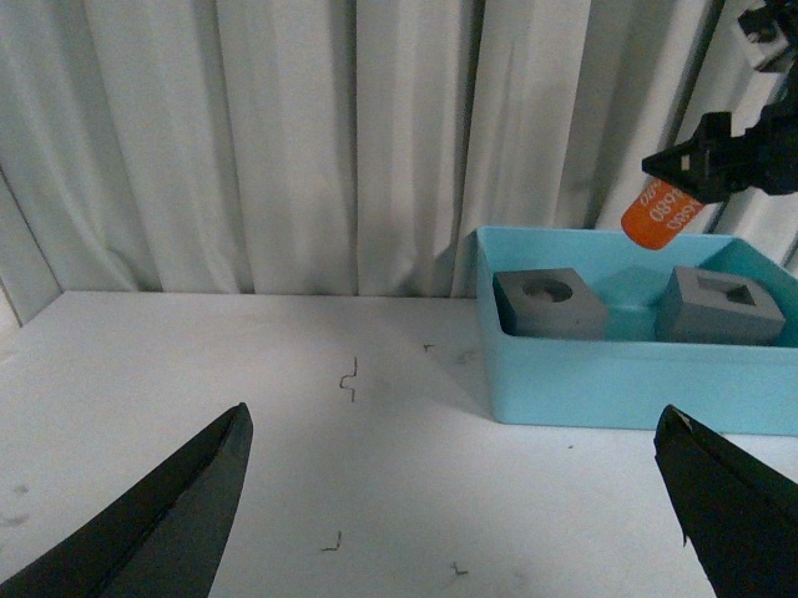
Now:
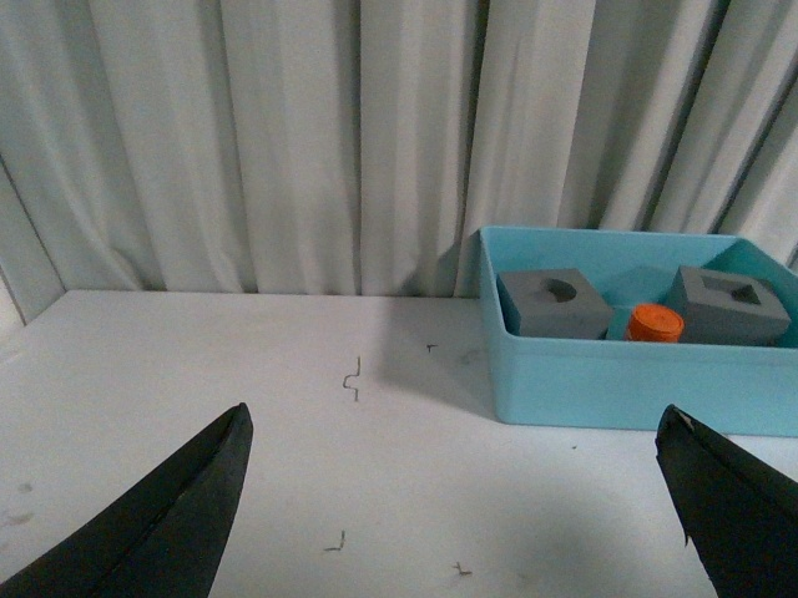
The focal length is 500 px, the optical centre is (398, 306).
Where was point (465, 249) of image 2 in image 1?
[462, 250]
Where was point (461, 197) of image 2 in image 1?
[458, 197]
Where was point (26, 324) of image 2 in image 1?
[22, 326]
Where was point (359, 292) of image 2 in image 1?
[356, 292]
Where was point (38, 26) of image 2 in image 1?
[33, 28]
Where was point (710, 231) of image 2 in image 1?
[705, 230]
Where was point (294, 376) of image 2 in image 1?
[291, 377]
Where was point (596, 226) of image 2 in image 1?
[592, 226]
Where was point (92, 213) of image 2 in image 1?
[89, 215]
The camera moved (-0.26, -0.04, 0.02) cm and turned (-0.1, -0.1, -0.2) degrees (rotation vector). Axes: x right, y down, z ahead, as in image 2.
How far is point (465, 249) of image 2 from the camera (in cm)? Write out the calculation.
In image 1: (462, 250)
Lens distortion: small
With the camera's turn undone = (462, 250) rotated by (0.1, 0.1, 0.2) degrees = (463, 249)
Disparity in x = 463 - 465 = -2 px, too small to triangulate
Depth ≈ 61.1 cm
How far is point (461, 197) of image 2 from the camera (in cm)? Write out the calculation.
In image 1: (458, 197)
Lens distortion: small
With the camera's turn undone = (458, 197) rotated by (0.1, 0.1, 0.2) degrees = (459, 196)
Disparity in x = 459 - 461 = -2 px, too small to triangulate
Depth ≈ 57.8 cm
